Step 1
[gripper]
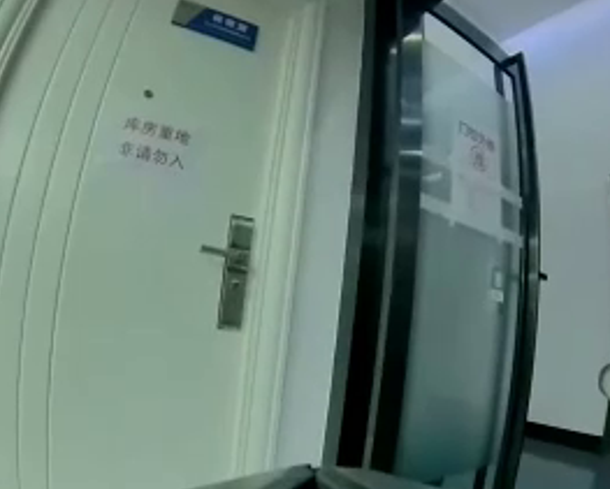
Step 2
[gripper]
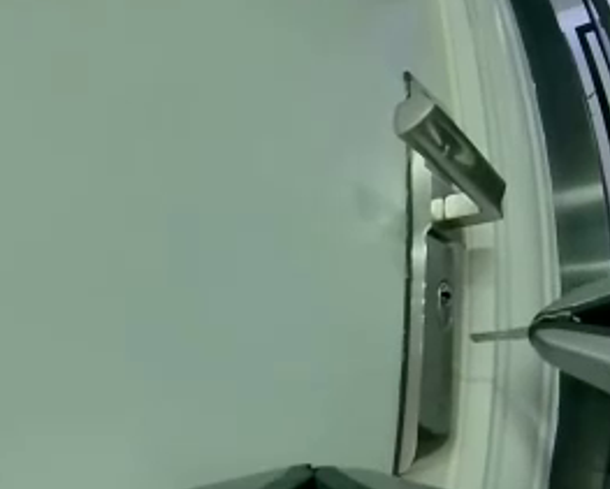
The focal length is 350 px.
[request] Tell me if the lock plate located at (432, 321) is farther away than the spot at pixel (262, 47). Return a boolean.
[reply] true
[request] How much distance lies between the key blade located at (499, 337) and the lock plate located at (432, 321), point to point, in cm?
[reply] 8.3 cm
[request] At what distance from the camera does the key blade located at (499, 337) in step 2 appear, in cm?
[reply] 27.5 cm
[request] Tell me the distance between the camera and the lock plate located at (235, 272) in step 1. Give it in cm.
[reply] 101.9 cm
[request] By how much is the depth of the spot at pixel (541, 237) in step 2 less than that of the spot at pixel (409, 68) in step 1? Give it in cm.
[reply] 93.9 cm
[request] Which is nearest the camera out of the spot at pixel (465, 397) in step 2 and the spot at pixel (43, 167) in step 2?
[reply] the spot at pixel (43, 167) in step 2
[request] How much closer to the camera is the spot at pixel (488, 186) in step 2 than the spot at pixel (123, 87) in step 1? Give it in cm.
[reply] 74.3 cm
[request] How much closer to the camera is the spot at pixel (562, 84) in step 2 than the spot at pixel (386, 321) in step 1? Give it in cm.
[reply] 44.1 cm
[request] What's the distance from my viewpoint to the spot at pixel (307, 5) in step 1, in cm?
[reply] 132.8 cm
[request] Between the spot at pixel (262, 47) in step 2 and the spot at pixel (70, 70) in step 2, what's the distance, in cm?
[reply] 11.1 cm
